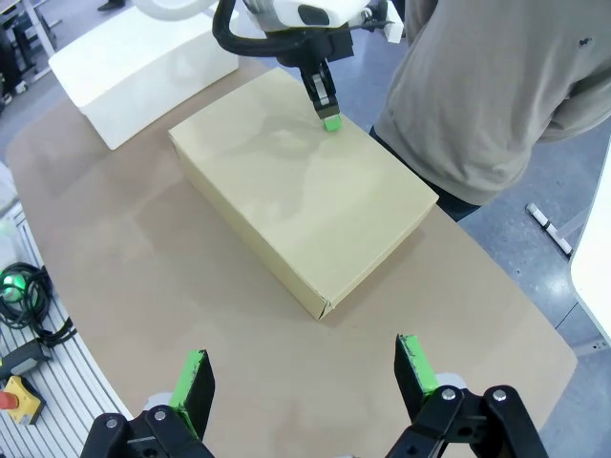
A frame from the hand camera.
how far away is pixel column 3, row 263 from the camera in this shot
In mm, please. ~569 millimetres
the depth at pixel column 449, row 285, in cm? ~52.3 centimetres
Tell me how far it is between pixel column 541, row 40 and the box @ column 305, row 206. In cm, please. ~44.5 centimetres
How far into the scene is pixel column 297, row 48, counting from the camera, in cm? ~32.6 centimetres
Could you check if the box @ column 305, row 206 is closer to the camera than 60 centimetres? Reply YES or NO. YES
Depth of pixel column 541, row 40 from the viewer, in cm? ~37.4 centimetres
